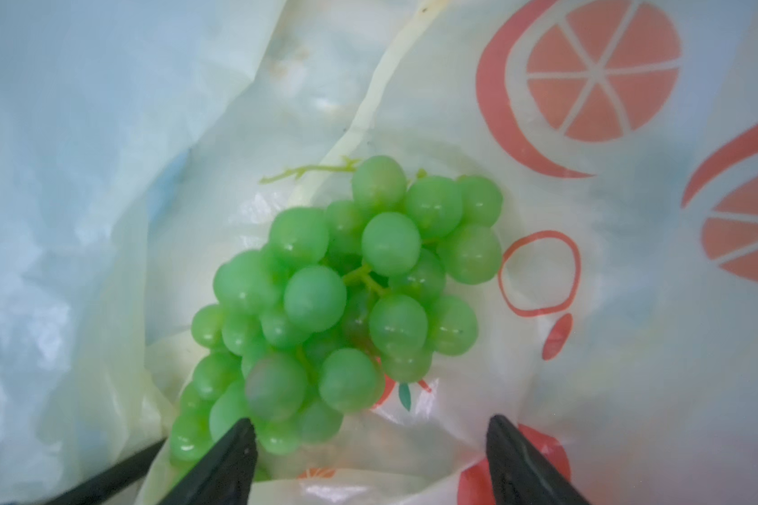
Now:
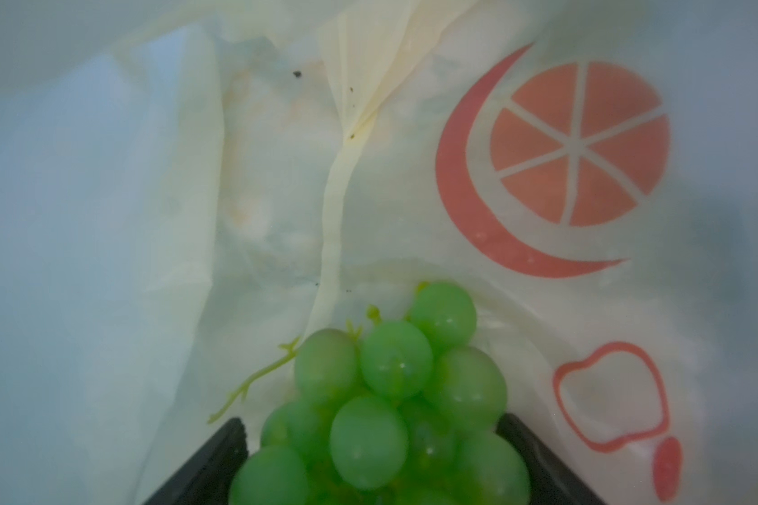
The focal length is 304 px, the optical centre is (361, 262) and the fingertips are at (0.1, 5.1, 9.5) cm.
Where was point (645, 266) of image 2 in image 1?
[605, 184]
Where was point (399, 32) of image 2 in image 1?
out of view
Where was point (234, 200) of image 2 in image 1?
[277, 58]
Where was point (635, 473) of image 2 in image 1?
[534, 336]
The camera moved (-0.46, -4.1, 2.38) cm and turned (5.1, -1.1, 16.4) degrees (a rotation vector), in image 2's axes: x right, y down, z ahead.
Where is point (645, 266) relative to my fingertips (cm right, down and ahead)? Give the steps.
Match in image 1: (605, 184)
Lens distortion: small
Without the rotation = (605, 184) rotated by (-5.1, 1.1, -16.4) degrees = (580, 146)
Shift in y = 146 - 266 = -120 px
Pixels from centre = 146 - 262 = -116 px
Depth = (focal length * move down - pixels from centre * move ahead) / shift = (304 * (-4.1) - (-116) * 2.38) / (-120) = (-1246.4 - (-276.08)) / (-120) = -970.32 / (-120) = 8.1 cm
Right of the camera = (x - centre x) * depth / focal length = (645 - 361) * 8.1 / 304 = 7.6 cm
Down from the camera = (y - centre y) * depth / focal length = (266 - 262) * 8.1 / 304 = 0.1 cm
Offset = (right, down, depth) - fingertips = (7.6, 0.1, 8.1) - (0.1, 5.1, 9.5) = (7.5, -5.0, -1.4) cm
Would the fingertips close on that exact spot? no
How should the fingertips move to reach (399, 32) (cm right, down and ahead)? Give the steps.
Match in image 1: out of view, so can't triangulate
Depth by eye ≈ 10.4 cm
Right of the camera ≈ 1.3 cm
Down from the camera ≈ -7.4 cm
Offset = (right, down, depth) - fingertips = (1.3, -7.4, 10.4) - (0.1, 5.1, 9.5) = (1.2, -12.5, 0.9) cm
Would the fingertips close on that exact spot? no
